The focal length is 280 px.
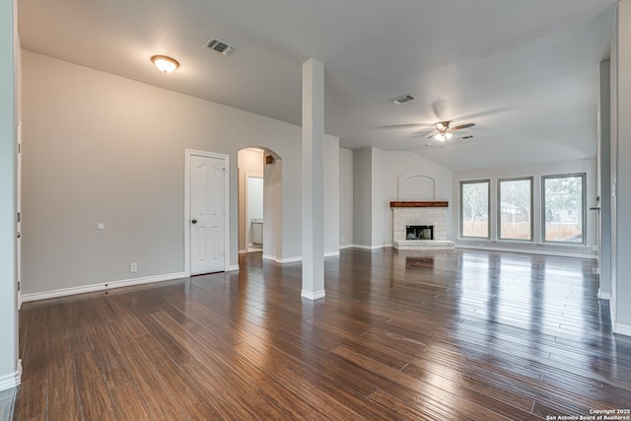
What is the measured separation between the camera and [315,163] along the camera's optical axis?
369 centimetres

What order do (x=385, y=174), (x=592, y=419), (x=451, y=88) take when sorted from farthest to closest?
1. (x=385, y=174)
2. (x=451, y=88)
3. (x=592, y=419)

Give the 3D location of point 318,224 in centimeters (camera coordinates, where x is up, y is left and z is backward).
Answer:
(-18, -5, -373)

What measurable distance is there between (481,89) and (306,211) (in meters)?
3.49

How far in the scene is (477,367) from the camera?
6.81 feet

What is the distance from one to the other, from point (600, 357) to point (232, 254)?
5000mm

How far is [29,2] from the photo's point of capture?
2703mm

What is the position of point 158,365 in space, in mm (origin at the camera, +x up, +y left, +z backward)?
(-1151, 1169, -2111)

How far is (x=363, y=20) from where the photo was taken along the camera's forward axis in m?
2.94

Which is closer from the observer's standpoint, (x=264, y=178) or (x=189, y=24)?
(x=189, y=24)

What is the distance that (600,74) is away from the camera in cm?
363

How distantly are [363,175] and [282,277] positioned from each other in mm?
5026

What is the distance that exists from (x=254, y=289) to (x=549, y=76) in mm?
5236

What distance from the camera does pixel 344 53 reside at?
11.7ft

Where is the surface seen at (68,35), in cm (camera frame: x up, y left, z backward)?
(199, 280, -321)

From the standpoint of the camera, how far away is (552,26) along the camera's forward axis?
9.76ft

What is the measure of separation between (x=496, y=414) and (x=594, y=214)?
27.4ft

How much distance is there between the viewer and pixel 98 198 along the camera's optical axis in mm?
4039

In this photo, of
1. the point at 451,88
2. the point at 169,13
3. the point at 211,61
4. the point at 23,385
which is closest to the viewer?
the point at 23,385

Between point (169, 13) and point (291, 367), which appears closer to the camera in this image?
point (291, 367)

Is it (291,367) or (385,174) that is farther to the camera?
(385,174)

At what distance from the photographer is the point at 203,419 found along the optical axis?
1.55 meters

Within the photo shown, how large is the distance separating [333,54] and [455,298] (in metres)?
3.52
